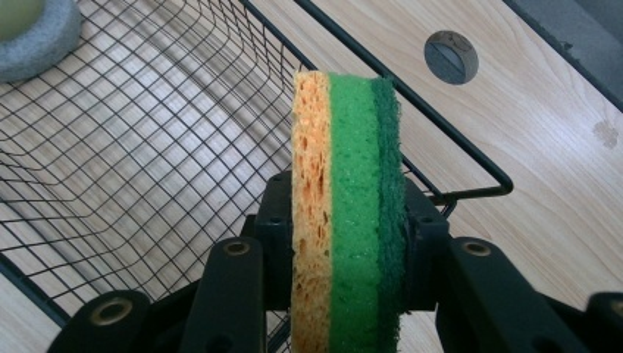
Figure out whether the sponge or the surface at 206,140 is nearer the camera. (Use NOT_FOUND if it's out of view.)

the sponge

